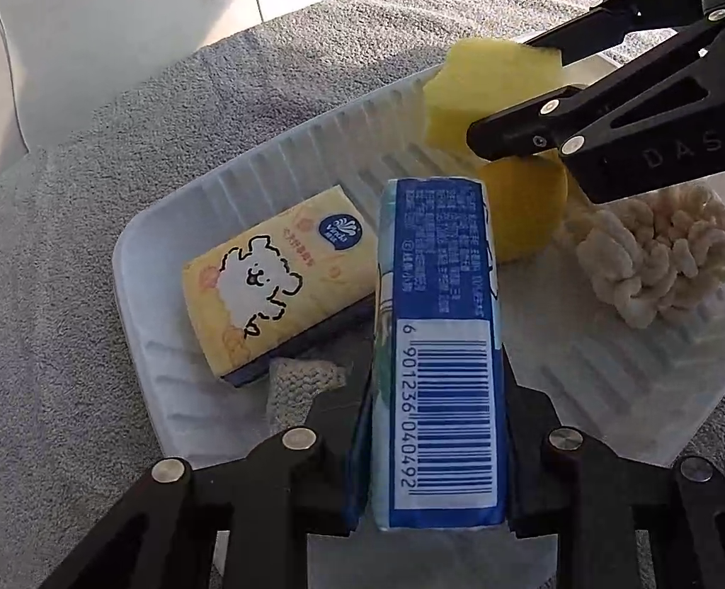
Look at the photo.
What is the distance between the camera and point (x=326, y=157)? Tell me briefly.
The depth of point (x=326, y=157) is 200 mm.
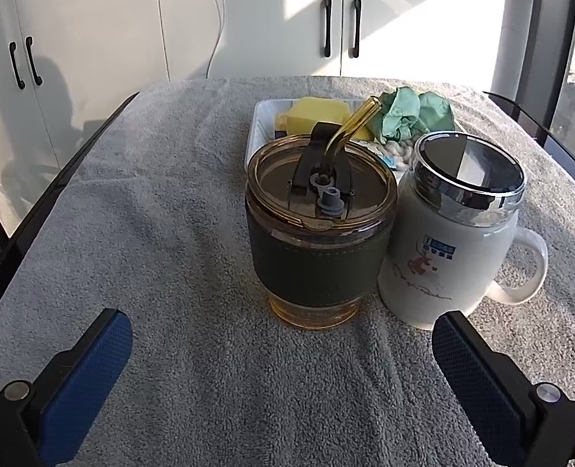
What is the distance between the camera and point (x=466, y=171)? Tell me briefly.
The depth of point (x=466, y=171) is 188 mm.
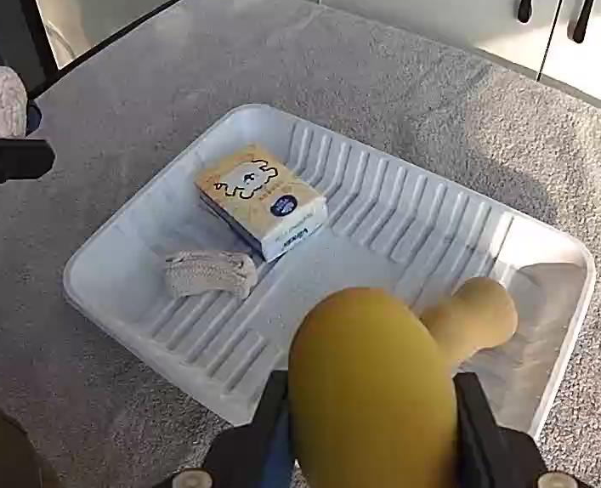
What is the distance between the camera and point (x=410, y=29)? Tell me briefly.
The depth of point (x=410, y=29) is 579 mm.
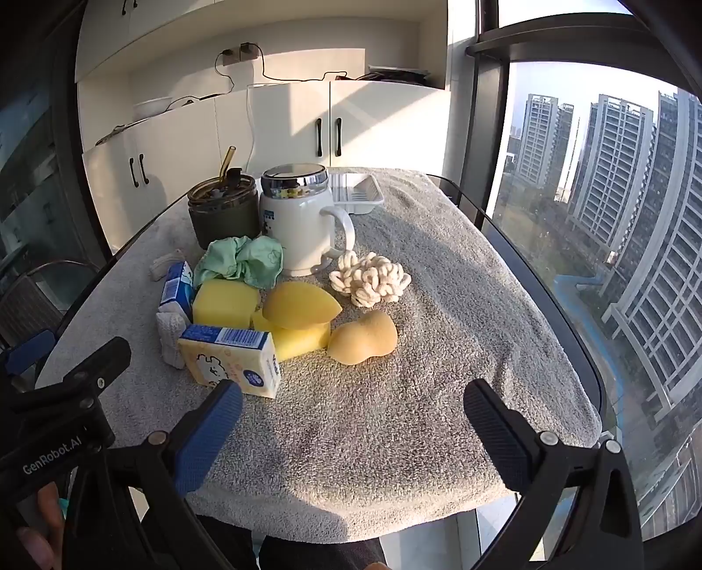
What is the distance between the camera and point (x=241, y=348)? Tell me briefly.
The depth of point (x=241, y=348) is 171 mm.
